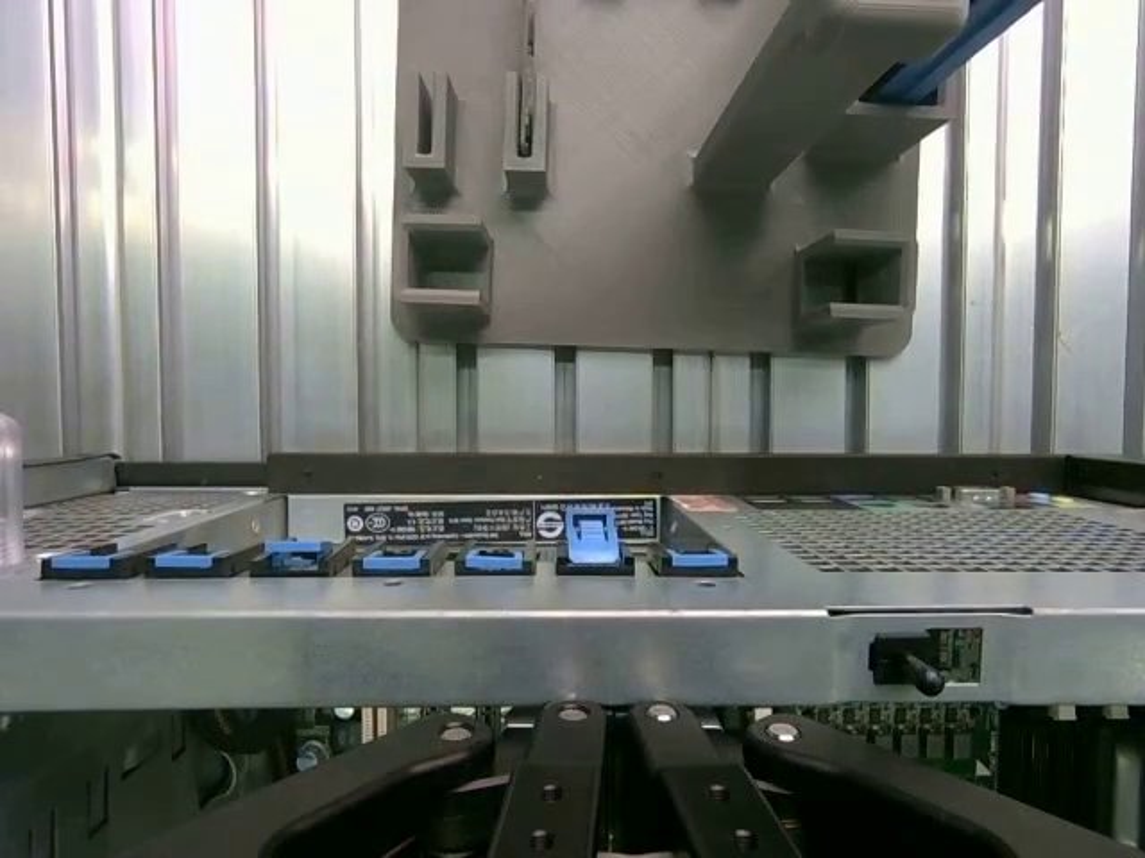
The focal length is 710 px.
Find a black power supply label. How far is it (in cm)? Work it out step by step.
Position in the image: (383, 522)
Endpoints: (344, 523), (659, 518)
Span in pixels = √((659 − 344)² + (523 − 518)²) = 315 px
Real span ≈ 12.0 cm
Distance from the camera = focal length × real span ÷ span in pixels = 710 × 12.0 ÷ 315 = 27.0 cm
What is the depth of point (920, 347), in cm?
28.9
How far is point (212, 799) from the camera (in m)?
0.22
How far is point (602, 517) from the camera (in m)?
0.17
